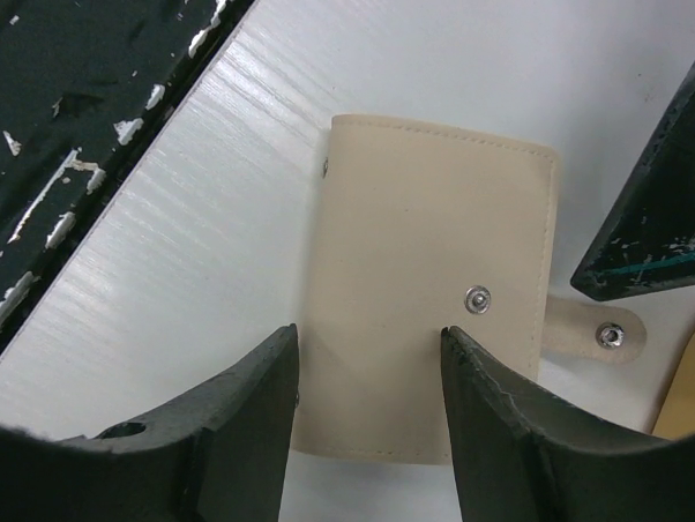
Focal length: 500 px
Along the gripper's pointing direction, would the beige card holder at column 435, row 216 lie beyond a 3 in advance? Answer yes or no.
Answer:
No
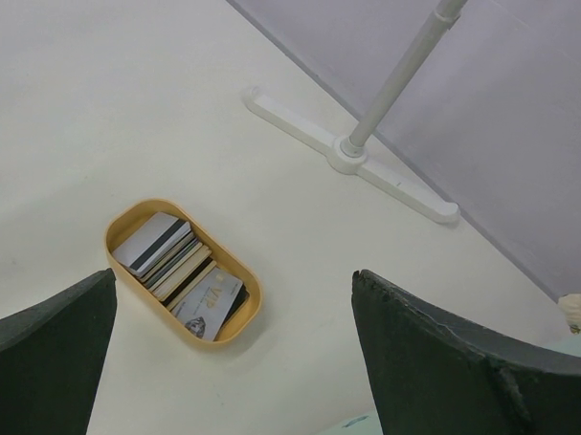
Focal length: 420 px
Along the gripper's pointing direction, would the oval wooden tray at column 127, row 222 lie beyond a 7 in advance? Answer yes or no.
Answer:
Yes
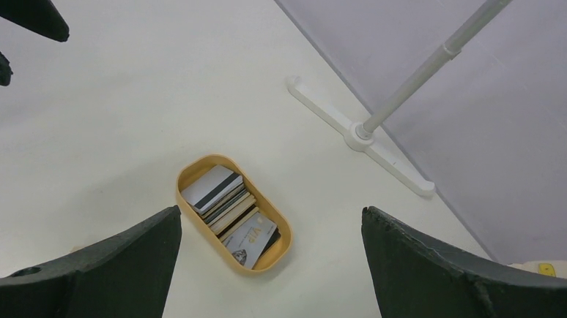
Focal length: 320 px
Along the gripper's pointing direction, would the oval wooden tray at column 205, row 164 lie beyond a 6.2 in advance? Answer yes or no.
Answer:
Yes
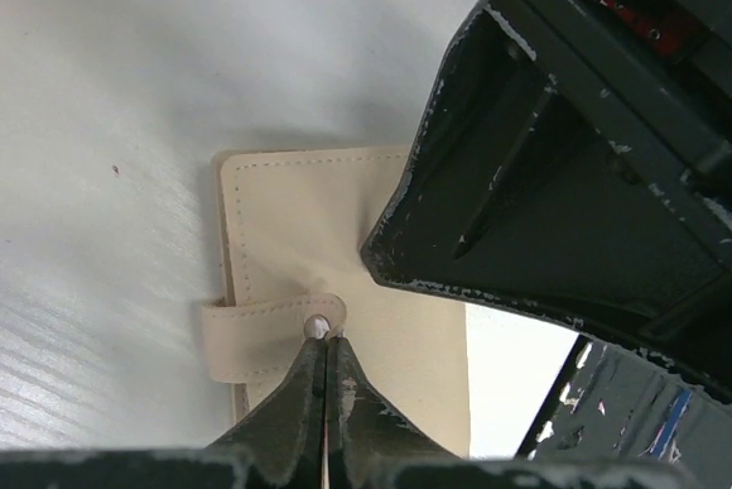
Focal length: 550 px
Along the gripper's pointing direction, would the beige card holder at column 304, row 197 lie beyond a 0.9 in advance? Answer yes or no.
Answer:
Yes
